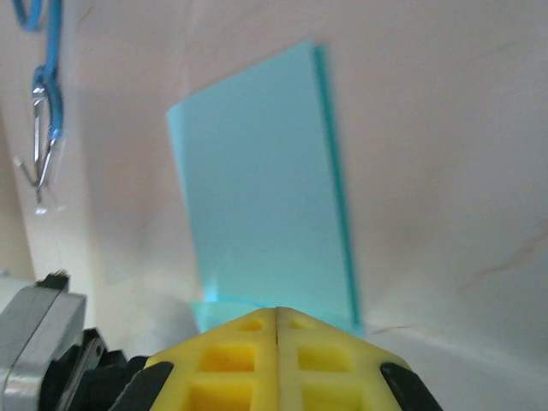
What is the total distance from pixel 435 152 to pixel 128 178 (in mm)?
209

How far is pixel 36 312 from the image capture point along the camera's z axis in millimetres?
120

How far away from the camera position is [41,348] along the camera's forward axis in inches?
4.36

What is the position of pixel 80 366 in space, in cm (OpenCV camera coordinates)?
(-10.1, 8.5, 17.5)

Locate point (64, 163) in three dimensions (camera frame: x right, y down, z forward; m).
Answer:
(-0.214, -0.044, 0.344)

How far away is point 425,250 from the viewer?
10.0cm

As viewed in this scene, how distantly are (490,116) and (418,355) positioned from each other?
0.074 meters

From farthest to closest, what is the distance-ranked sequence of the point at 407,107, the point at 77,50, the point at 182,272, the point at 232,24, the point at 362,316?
the point at 77,50 → the point at 182,272 → the point at 232,24 → the point at 362,316 → the point at 407,107

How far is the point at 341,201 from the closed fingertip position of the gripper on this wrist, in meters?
0.048

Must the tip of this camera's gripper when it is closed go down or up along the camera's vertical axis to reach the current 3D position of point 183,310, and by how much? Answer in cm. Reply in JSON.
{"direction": "down", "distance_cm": 3.3}

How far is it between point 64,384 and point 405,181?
18.3 centimetres

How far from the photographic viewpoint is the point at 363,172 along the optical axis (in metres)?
0.110

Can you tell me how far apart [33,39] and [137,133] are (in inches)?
9.59

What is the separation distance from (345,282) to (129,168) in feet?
0.587

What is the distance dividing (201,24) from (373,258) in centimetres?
12.9

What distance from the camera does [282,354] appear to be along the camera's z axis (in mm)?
67

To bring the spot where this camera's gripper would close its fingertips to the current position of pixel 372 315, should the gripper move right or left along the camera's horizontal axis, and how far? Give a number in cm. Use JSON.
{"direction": "right", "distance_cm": 3.4}

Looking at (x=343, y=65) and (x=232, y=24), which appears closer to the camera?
(x=343, y=65)

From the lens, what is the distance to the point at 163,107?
191mm

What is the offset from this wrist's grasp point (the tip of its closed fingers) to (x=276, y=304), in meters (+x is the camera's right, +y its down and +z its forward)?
(0.000, 0.011, 0.057)

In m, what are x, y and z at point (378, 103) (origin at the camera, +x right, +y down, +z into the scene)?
(0.032, -0.031, 0.103)

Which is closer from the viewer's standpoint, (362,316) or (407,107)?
(407,107)

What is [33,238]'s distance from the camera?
1.752 ft

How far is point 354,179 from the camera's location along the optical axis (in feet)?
0.369

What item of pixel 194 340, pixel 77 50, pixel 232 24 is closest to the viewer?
pixel 194 340

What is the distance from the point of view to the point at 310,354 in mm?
72
